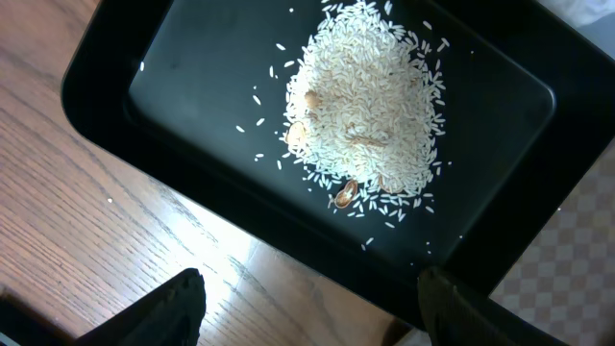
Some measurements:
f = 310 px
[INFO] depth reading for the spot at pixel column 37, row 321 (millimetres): 232
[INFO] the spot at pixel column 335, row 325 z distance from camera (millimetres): 238
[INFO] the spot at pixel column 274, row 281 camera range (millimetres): 230
